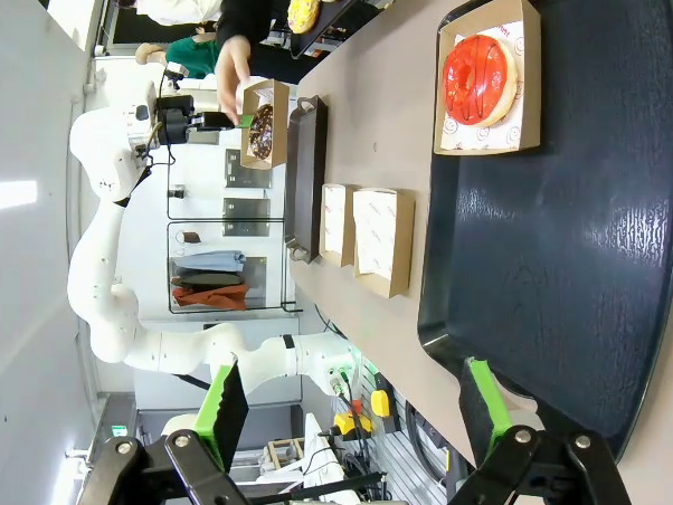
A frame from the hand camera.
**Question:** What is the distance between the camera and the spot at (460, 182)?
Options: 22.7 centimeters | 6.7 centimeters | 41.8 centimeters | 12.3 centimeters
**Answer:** 41.8 centimeters

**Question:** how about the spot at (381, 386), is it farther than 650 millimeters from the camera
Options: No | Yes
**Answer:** Yes

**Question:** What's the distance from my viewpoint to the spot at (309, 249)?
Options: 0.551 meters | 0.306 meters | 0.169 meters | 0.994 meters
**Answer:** 0.994 meters

